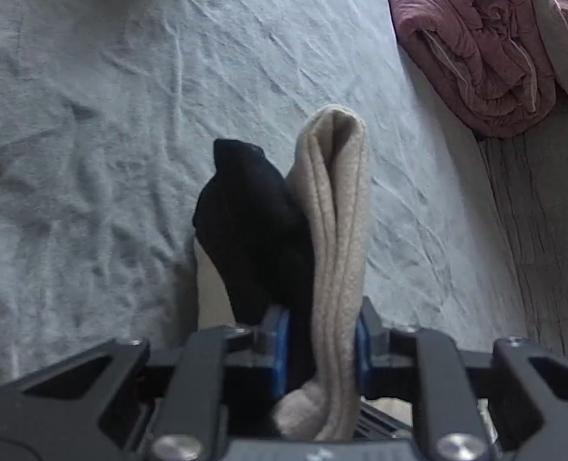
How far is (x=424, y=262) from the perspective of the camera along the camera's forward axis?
613 millimetres

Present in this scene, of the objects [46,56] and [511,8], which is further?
[511,8]

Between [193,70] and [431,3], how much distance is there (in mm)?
757

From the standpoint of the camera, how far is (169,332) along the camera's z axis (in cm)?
25.9

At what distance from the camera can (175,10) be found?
358 millimetres

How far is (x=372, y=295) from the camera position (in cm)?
47.7

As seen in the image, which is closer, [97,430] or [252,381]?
[97,430]

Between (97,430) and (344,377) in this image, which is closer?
(97,430)

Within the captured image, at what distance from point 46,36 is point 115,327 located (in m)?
0.170

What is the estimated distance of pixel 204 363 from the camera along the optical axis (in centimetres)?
8.9

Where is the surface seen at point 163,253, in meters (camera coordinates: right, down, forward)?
(-0.070, 0.014, 0.275)

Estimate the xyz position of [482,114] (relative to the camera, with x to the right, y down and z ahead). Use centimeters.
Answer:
(49.6, -28.7, 111.8)

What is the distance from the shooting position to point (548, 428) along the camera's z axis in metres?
0.060

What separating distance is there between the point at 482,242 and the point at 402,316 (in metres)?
0.452

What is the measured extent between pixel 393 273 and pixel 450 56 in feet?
2.161

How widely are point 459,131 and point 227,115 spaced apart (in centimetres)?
85.0

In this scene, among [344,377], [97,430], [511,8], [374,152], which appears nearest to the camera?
[97,430]

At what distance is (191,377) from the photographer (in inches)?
3.28

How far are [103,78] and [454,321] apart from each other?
0.555 meters

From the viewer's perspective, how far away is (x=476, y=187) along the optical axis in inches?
38.98

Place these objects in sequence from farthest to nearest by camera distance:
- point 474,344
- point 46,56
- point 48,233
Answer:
point 474,344
point 46,56
point 48,233

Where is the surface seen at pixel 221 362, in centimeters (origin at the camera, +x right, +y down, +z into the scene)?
(-1.2, 2.5, 9.0)

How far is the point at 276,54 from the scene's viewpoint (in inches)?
18.75
